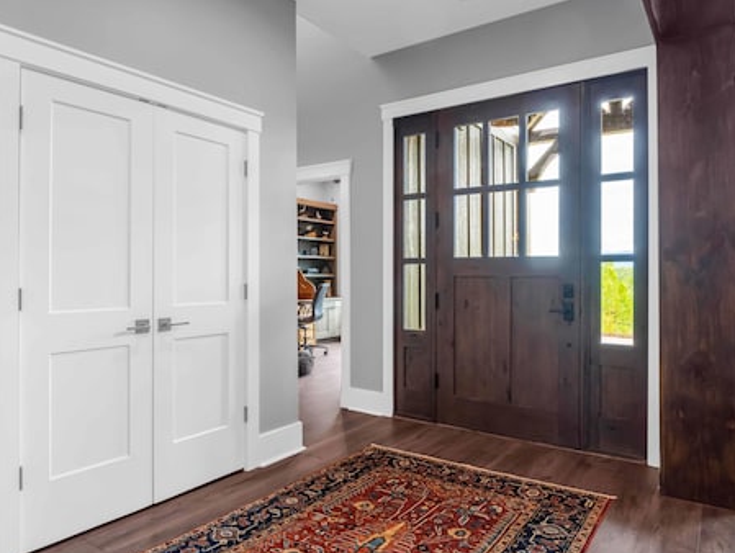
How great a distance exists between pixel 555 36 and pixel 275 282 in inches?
98.2

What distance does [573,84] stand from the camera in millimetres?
3394

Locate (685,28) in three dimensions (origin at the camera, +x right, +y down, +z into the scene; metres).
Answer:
(1.56, -1.21, 2.50)

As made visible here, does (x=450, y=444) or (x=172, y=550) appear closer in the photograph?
(x=172, y=550)

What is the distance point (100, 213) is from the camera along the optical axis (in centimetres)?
242

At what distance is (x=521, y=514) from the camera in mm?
2469

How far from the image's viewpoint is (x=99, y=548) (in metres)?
2.23

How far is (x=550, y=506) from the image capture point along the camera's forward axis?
255 centimetres

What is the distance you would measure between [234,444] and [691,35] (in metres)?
3.29

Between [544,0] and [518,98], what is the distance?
63 centimetres

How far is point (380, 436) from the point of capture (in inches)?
147

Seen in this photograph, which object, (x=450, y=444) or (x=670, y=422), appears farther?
(x=450, y=444)

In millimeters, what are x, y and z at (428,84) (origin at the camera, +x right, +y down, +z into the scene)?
(481, -1519, 4056)

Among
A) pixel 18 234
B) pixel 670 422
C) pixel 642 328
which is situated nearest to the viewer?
pixel 18 234

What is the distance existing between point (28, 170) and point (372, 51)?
2.89 m

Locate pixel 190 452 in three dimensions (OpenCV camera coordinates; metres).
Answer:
(-0.96, 0.96, 2.82)

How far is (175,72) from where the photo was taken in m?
2.74

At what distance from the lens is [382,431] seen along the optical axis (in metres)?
3.86

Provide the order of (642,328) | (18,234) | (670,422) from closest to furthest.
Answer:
(18,234), (670,422), (642,328)

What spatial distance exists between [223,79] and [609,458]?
10.8ft

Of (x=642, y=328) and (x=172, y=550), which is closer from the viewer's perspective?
(x=172, y=550)

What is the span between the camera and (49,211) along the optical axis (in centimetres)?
224

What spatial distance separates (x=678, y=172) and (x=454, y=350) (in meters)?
1.96
